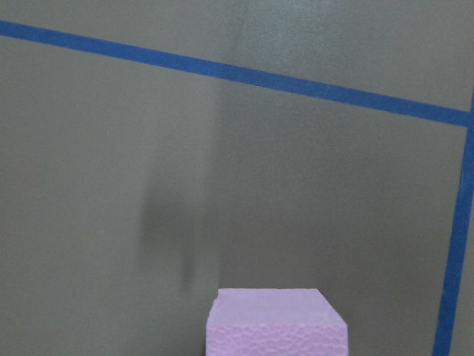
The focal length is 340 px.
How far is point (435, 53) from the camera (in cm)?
22.0
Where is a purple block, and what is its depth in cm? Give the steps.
Location: (250, 322)
Opposite edges: (207, 322), (344, 322)
Size in pixels = 344 − 207 = 137 px
Real size ≈ 6.0 cm
Distance = focal length × real size ÷ size in pixels = 340 × 6.0 ÷ 137 = 14.9 cm
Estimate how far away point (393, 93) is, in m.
0.219
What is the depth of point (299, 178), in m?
0.215
